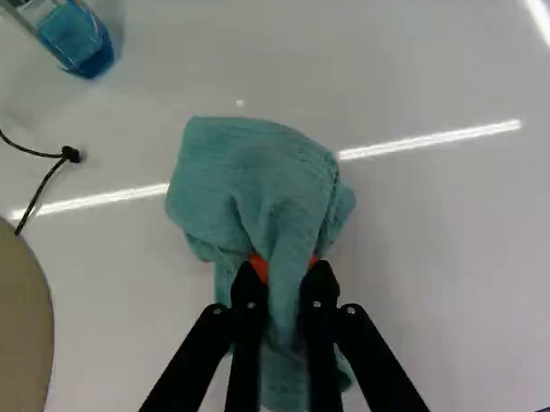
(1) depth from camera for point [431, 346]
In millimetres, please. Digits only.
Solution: 171
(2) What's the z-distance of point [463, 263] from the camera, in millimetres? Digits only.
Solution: 186
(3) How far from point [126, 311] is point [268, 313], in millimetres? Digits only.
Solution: 165
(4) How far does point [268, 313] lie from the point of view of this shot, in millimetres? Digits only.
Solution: 113
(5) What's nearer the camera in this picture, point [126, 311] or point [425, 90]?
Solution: point [126, 311]
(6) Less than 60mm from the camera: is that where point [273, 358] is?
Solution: No
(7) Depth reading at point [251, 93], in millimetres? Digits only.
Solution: 246
